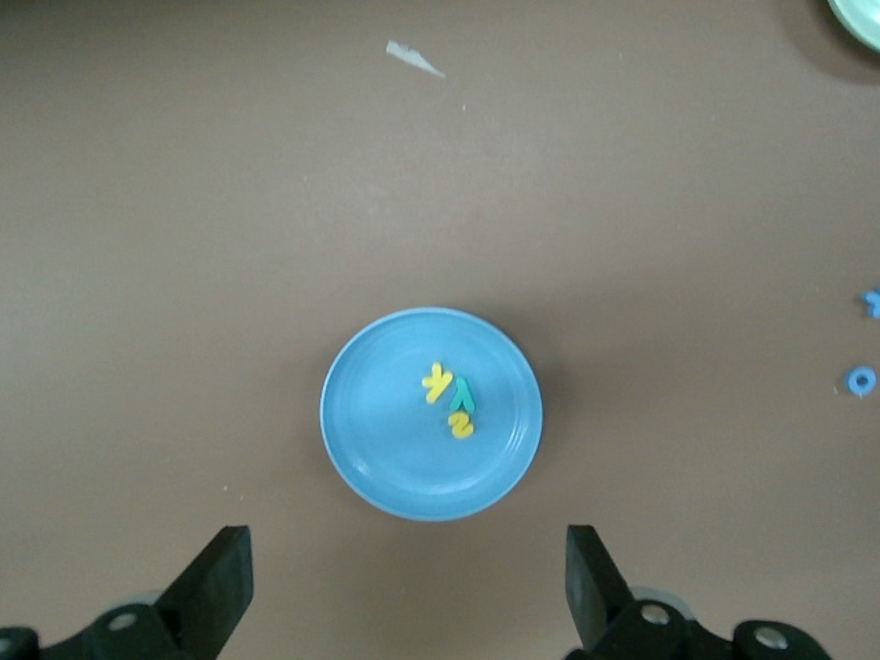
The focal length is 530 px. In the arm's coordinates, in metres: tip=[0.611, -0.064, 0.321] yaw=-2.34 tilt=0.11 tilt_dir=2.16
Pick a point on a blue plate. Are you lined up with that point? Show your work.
Blue plate: at (371, 440)
Going straight down, the gripper lands at: (441, 336)
Offset right in the picture ≈ -0.065 m
Offset up in the picture ≈ -0.098 m
Picture right, in the arm's axes = (cos(yaw), sin(yaw)) = (cos(-2.34), sin(-2.34)) = (-0.696, -0.718)
Picture up, in the arm's axes = (-sin(yaw), cos(yaw)) = (0.718, -0.696)
Move = offset right × picture right + offset up × picture up = -0.065 × (-0.696, -0.718) + (-0.098) × (0.718, -0.696) = (-0.025, 0.115) m
Target = tip + move = (0.611, -0.064) + (-0.025, 0.115) = (0.586, 0.051) m
Length of the move = √((-0.025)² + 0.115²) = 0.118 m
Lined up (within 0.02 m)? 0.118 ≥ 0.02, so no
